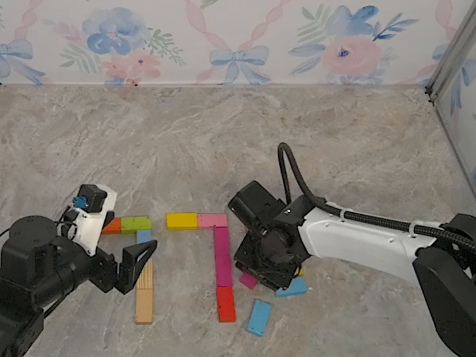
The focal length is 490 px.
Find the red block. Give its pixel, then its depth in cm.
(227, 310), 88.6 cm
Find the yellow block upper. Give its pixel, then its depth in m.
(175, 221), 0.989 m
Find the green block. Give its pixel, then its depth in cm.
(129, 225), 98.3 cm
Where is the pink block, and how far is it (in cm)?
(206, 221), 99.1 cm
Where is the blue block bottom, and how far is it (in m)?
(258, 322), 0.866 m
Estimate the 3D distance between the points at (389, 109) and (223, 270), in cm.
59.8
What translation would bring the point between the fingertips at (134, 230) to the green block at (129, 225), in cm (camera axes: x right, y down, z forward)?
-2.6, 2.9, 21.7
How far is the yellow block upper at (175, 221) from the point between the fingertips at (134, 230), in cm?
23.3
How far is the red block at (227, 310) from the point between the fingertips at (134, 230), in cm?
25.8
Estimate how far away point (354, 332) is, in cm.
86.6
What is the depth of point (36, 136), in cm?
114.0
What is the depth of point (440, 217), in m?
1.01
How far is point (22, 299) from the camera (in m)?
0.59
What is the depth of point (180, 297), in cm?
90.5
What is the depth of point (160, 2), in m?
1.09
